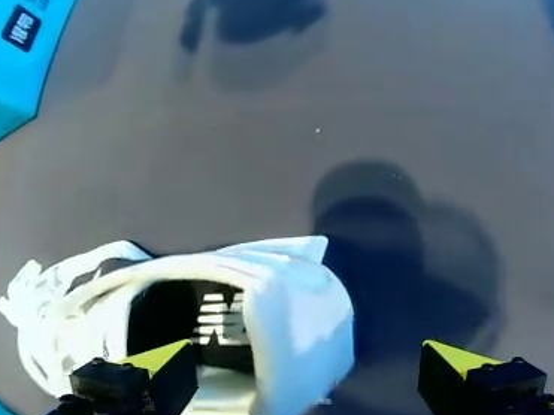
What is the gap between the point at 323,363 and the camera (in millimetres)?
99

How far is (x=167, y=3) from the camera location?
0.27m

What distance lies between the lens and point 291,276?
11.6 centimetres

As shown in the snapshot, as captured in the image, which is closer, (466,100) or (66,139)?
(466,100)

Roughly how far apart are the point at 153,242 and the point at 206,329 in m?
0.09

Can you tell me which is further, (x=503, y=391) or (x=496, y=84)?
(x=496, y=84)

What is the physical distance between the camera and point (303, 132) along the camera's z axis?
213 mm

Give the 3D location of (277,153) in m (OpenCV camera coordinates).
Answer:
(0.000, -0.037, 0.216)

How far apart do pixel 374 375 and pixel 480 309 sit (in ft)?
0.27

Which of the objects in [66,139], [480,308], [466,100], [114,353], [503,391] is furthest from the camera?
[66,139]

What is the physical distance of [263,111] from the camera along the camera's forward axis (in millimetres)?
223

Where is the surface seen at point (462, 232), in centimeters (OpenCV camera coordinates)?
(11.9, 1.5, 17.9)

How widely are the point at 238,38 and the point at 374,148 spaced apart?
0.489ft

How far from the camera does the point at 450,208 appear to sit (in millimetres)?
183

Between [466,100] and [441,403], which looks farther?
[466,100]

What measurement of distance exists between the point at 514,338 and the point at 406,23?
0.827ft

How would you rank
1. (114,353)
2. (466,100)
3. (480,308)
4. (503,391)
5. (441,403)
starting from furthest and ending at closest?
1. (466,100)
2. (480,308)
3. (114,353)
4. (441,403)
5. (503,391)

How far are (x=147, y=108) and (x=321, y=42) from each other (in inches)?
6.11

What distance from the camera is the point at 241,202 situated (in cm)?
21.7

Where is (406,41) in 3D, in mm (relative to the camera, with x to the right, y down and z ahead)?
(96, -131, 205)

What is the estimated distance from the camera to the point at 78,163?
0.870ft

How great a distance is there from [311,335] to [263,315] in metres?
0.02

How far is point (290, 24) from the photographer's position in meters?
0.23
